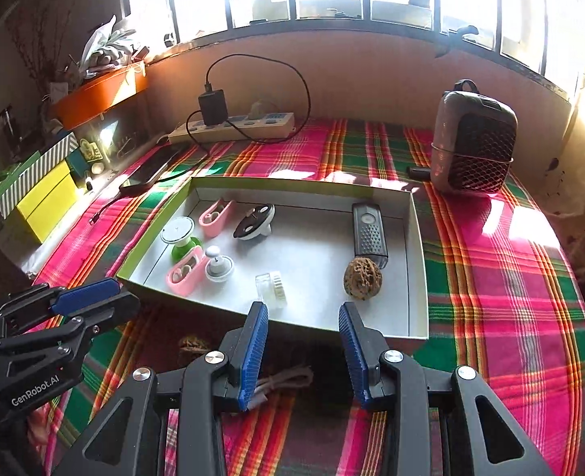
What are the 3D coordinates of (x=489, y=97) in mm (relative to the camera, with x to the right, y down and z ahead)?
(399, -296, 328)

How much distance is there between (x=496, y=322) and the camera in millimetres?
150

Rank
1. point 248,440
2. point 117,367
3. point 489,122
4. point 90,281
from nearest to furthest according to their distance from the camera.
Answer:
point 248,440, point 117,367, point 489,122, point 90,281

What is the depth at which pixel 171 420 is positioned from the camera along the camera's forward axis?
0.411 feet

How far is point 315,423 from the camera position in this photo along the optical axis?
0.125 metres

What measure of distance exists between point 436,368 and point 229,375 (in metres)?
0.146

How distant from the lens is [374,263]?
181 mm

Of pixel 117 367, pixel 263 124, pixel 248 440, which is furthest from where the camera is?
pixel 263 124

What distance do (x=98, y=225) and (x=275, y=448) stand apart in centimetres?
36.9

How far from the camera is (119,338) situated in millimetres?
172

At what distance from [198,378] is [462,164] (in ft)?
1.003

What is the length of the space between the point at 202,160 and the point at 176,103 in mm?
279

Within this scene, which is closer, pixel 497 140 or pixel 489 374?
pixel 489 374

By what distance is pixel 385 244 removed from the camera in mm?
193

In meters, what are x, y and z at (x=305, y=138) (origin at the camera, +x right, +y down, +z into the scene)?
(0.021, -0.169, 0.404)

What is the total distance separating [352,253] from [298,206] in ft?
0.267

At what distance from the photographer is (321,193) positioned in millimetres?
247

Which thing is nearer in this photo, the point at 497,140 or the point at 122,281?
the point at 122,281

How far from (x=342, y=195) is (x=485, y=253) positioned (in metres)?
0.166

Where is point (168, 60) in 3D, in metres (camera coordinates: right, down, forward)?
(-0.300, -0.426, 0.429)

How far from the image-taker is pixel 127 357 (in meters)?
0.159

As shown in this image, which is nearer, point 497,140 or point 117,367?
point 117,367

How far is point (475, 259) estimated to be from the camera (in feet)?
0.656
